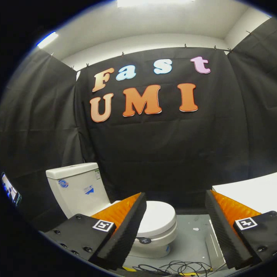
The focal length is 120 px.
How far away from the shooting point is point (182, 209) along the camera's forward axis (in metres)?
1.216

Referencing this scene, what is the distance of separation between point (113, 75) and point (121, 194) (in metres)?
1.788

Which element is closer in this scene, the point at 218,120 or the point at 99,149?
the point at 218,120

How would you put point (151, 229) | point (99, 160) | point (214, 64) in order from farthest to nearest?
point (99, 160)
point (214, 64)
point (151, 229)

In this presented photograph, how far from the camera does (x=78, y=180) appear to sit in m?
0.629

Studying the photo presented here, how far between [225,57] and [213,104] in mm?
851

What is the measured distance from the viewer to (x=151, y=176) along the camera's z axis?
1.317 metres

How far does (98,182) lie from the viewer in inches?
32.18

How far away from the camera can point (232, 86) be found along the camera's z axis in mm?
920

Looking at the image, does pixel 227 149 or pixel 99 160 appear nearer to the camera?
pixel 227 149

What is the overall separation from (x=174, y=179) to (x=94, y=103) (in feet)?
4.700

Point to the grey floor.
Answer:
(192, 238)

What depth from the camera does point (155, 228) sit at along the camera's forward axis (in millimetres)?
397

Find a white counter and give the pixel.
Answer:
(273, 192)

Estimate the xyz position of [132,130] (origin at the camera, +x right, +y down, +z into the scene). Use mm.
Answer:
(-63, -101, 1343)

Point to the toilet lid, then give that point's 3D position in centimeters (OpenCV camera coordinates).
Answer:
[156, 219], at (5.0, 44.4, 46.7)

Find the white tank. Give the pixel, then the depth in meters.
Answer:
(79, 188), 0.609 meters

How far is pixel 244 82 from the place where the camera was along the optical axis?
814 millimetres

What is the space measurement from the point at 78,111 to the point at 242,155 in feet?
6.929

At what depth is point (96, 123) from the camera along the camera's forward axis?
1514 millimetres

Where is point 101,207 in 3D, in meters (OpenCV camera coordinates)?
(-0.312, 0.543, 0.720)
